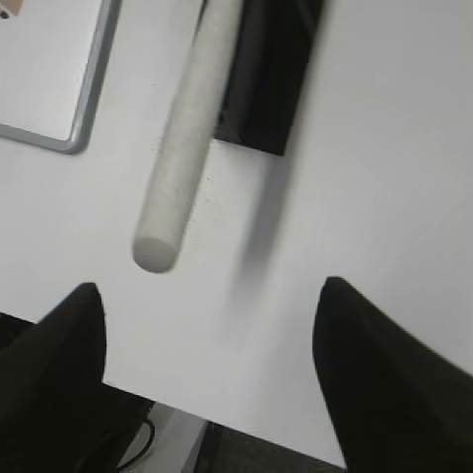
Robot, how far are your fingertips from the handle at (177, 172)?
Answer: Around 0.076 meters
